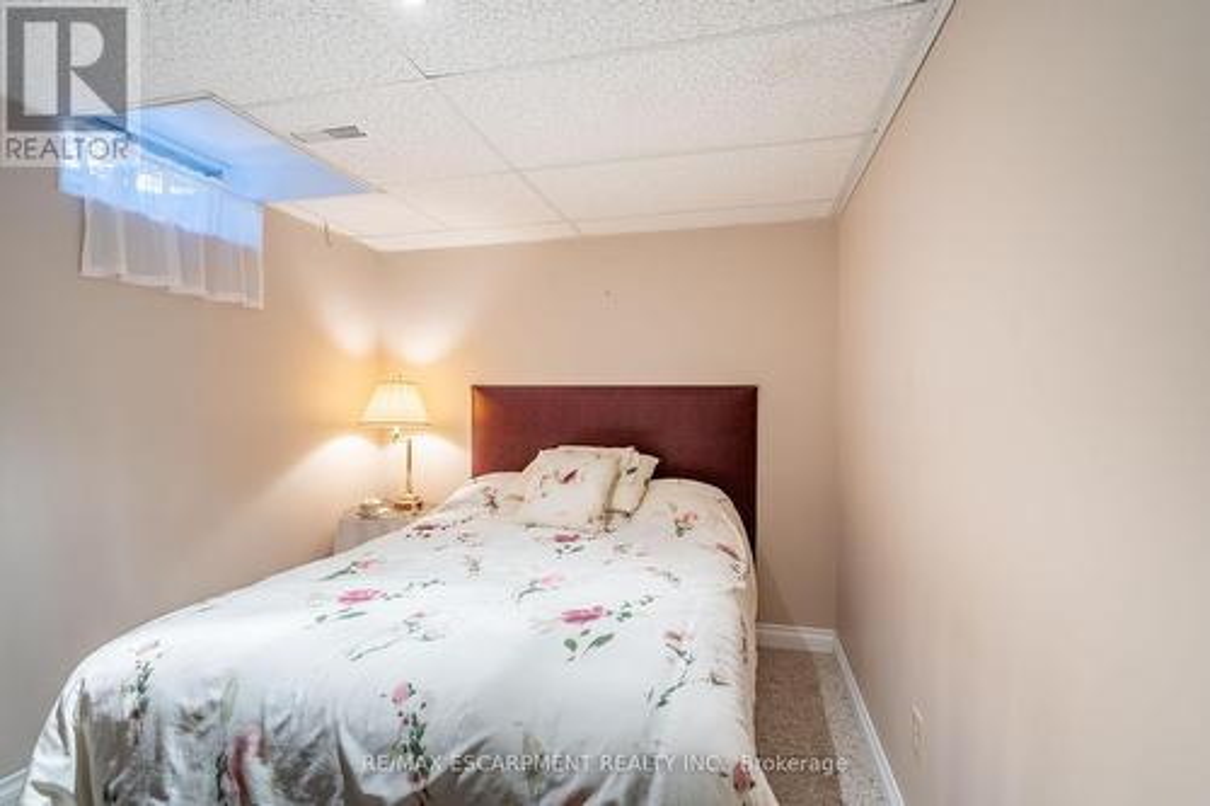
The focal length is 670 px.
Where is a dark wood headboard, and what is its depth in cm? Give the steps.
Pixel: (627, 422)
Edge pixels: (473, 415), (756, 444)
Apparent span = sqrt((756 - 473)**2 + (444 - 415)**2) = 284 px
Actual span ~ 136.9 cm
Distance from the camera = focal length * actual span / apparent span = 670 * 136.9 / 284 = 323.0 cm
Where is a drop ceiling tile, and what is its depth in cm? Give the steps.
Pixel: (700, 180)
Edge pixels: (545, 194), (850, 165)
Apparent span = sqrt((850 - 545)**2 + (194 - 165)**2) = 306 px
Actual span ~ 121.3 cm
Distance from the camera = focal length * actual span / apparent span = 670 * 121.3 / 306 = 265.6 cm
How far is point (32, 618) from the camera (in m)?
2.152
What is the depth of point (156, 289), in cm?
247.3
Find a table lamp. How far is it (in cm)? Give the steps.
Pixel: (400, 424)
Edge pixels: (393, 378), (410, 511)
Apparent span = sqrt((410 - 393)**2 + (511 - 378)**2) = 134 px
Actual span ~ 67.3 cm
Distance from the camera = focal length * actual span / apparent span = 670 * 67.3 / 134 = 336.5 cm
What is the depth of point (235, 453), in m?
2.794
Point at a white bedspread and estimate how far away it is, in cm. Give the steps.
Pixel: (436, 671)
Edge pixels: (44, 729), (748, 628)
Apparent span = sqrt((748 - 44)**2 + (729 - 628)**2) = 711 px
Actual span ~ 168.8 cm
Distance from the camera = focal length * actual span / apparent span = 670 * 168.8 / 711 = 159.1 cm
